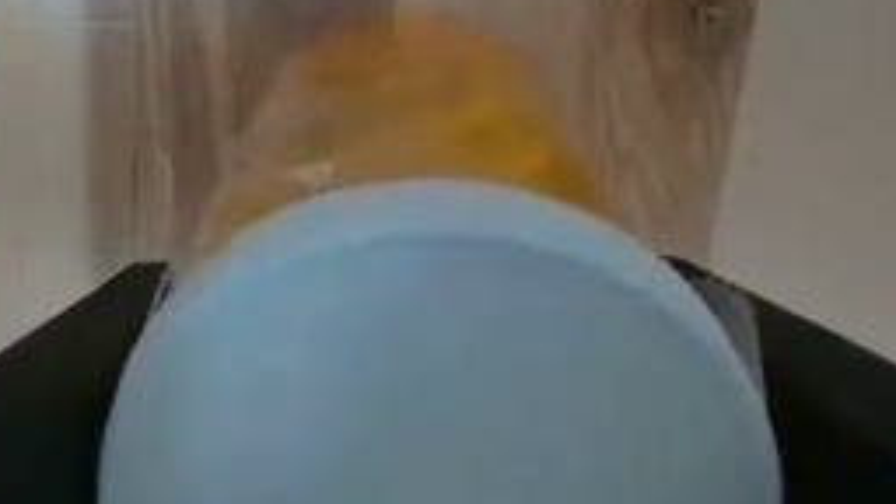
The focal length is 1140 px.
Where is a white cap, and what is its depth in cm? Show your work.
Pixel: (439, 456)
Edge pixels: (103, 458), (775, 458)
Span in the image = 775 - 103 = 672 px
Real span ≈ 4.3 cm
Distance from the camera = focal length * real span / span in the image = 1140 * 4.3 / 672 = 7.3 cm
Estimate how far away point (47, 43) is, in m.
0.142
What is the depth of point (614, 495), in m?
0.072
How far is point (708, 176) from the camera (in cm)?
14.0
